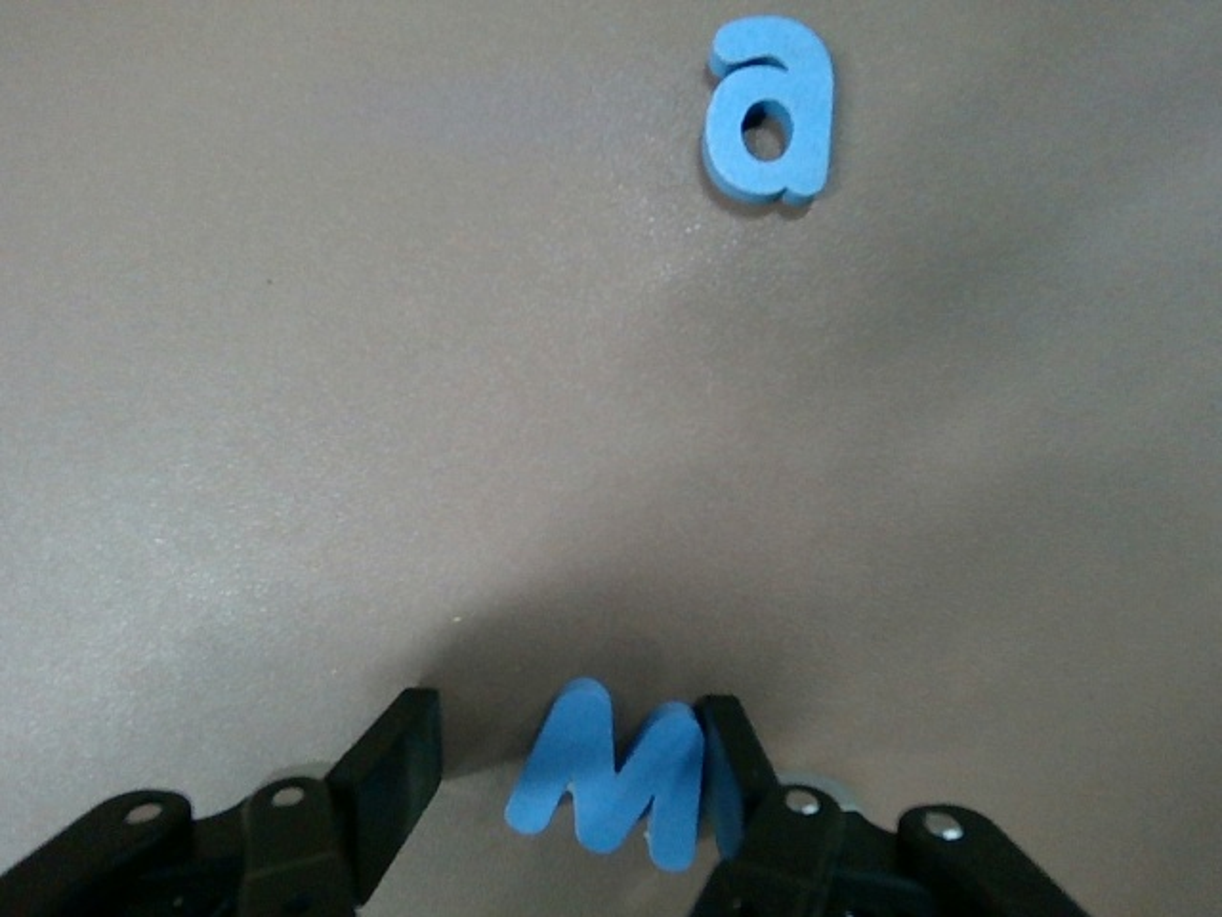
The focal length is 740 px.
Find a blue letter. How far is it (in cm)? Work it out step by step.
Position in the image: (569, 759)
Edge pixels: (533, 749), (700, 793)
Apparent span = √((700 - 533)² + (793 - 749)²) = 173 px
Real span ≈ 3.4 cm
Depth = focal length × real span / apparent span = 740 × 3.4 / 173 = 14.5 cm
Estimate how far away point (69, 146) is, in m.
0.145
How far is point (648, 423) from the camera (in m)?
0.149
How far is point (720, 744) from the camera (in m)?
0.135
